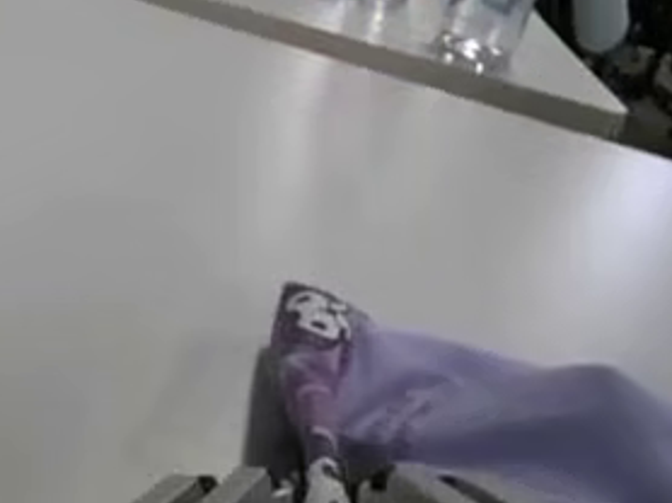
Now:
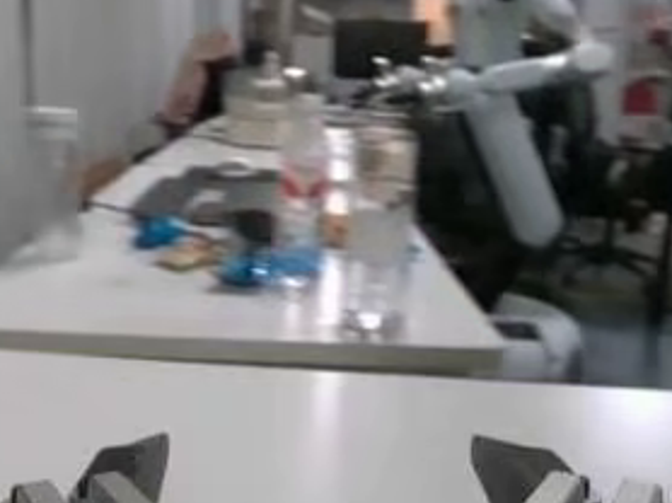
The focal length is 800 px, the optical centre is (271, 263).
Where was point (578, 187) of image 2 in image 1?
[642, 6]
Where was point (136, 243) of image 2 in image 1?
out of view
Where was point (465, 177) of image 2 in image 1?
out of view
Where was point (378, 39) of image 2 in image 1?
out of view
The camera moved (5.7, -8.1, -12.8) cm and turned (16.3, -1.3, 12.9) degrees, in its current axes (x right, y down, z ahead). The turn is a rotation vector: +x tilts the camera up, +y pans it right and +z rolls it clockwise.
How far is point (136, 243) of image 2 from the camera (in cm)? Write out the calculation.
Same point in image 1: out of view, so can't triangulate
Depth by eye: about 112.7 cm
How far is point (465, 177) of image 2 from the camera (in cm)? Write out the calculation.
Same point in image 1: out of view, so can't triangulate
Depth by eye: about 279.4 cm
